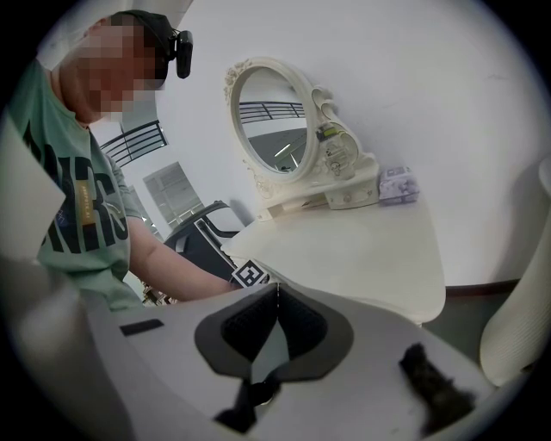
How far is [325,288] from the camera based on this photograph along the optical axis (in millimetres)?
210

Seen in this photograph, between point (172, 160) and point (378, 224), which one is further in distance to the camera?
point (172, 160)

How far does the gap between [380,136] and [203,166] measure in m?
1.671

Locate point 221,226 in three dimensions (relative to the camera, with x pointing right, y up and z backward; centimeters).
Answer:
(-47.0, -4.2, -103.6)

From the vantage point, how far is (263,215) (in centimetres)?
81.2

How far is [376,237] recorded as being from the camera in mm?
238

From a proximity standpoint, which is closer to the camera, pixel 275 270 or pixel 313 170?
pixel 275 270

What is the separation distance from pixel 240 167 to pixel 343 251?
919 mm

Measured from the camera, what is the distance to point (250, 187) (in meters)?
0.998

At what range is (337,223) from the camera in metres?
0.374

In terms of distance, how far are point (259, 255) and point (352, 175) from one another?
40.6cm

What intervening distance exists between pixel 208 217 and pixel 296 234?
2.670ft

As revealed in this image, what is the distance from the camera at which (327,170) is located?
49.3cm

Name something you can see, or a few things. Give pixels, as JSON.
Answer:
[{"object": "oval mirror", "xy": [280, 120]}]

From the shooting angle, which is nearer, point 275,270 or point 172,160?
point 275,270

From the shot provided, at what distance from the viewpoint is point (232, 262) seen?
0.999 metres

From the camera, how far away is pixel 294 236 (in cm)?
44.6

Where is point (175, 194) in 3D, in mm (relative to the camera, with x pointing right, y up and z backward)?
(-2991, 786, -3170)
